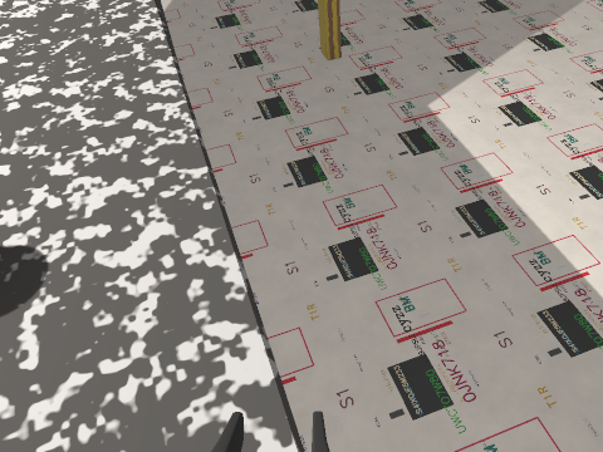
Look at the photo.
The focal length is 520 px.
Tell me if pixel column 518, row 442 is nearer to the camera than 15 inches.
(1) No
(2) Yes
1
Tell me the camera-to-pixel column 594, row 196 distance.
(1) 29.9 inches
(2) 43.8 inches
2
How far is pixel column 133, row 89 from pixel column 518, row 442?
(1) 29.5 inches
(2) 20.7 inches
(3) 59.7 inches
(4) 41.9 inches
1
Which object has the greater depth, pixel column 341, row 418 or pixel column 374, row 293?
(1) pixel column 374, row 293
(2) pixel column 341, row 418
1
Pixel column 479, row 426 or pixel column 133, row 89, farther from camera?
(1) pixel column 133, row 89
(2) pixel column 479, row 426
2
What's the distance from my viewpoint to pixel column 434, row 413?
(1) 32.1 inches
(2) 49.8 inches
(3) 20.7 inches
1
